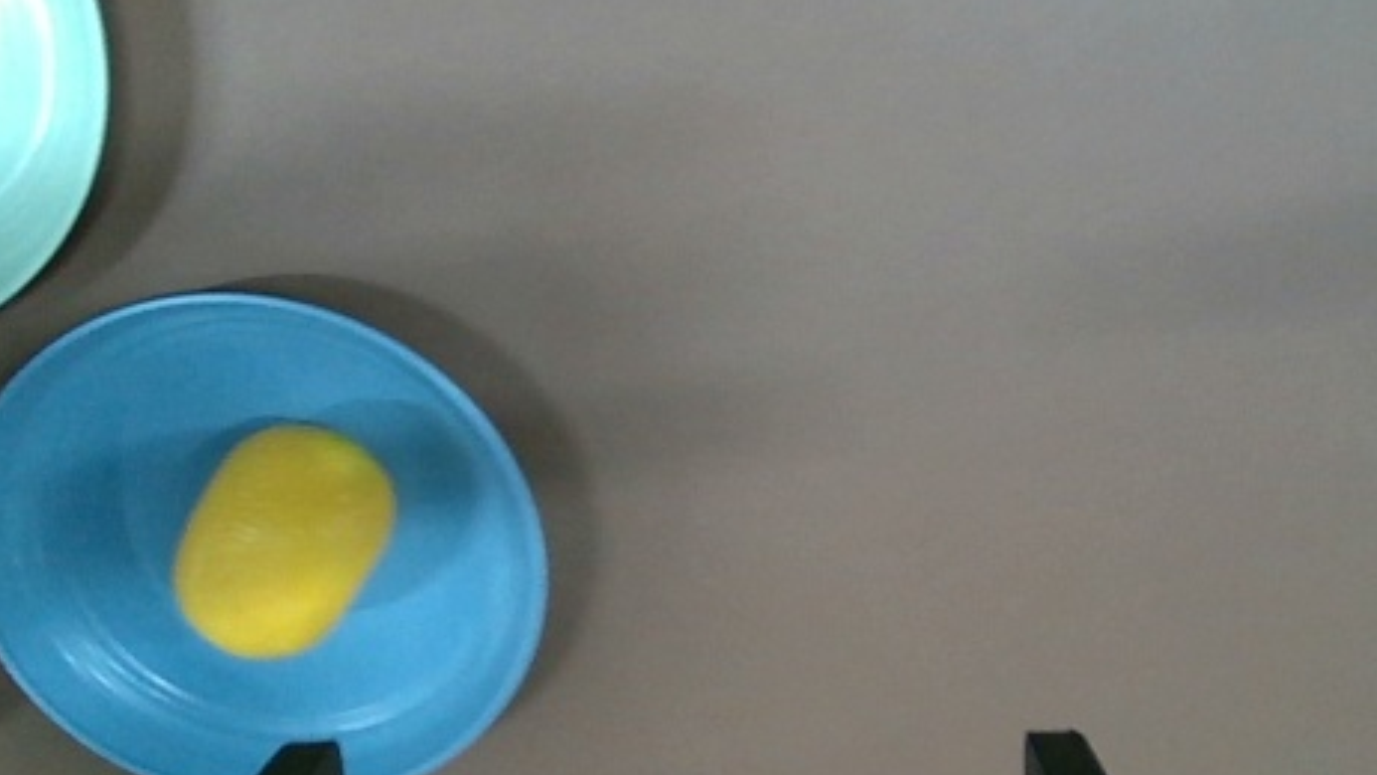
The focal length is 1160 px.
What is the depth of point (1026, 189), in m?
0.384
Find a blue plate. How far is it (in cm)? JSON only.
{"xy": [87, 642], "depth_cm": 42.3}
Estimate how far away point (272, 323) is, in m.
0.385
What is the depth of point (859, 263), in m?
0.391
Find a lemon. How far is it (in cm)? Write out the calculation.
Position in the image: (284, 541)
Opposite edges: (220, 645), (346, 435)
Apparent size = sqrt((346 - 220)^2 + (645 - 435)^2) = 245 px
Physical size: about 7.7 cm
Distance from the camera = focal length * physical size / apparent size = 1160 * 7.7 / 245 = 36.5 cm
